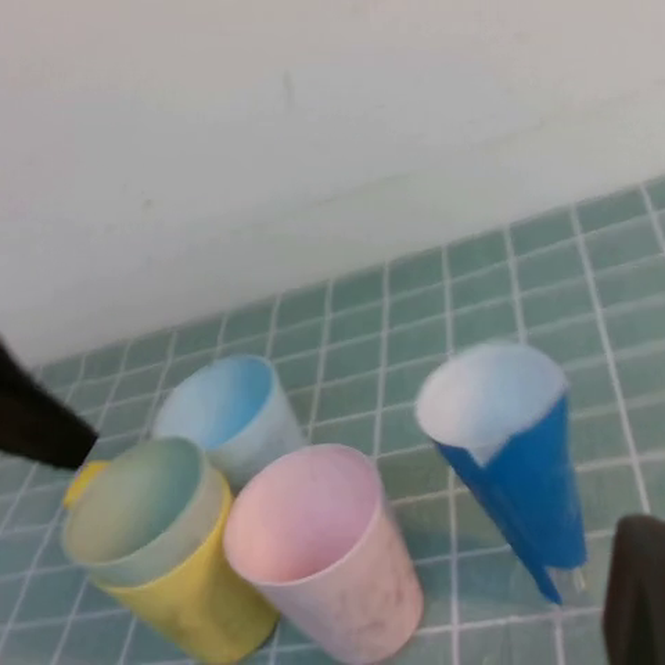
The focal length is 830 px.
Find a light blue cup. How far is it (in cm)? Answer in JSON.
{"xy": [493, 408], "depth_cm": 33.1}
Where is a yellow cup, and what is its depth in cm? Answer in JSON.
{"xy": [200, 603], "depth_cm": 37.8}
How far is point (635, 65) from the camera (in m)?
0.499
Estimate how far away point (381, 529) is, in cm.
34.2
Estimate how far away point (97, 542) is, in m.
0.395
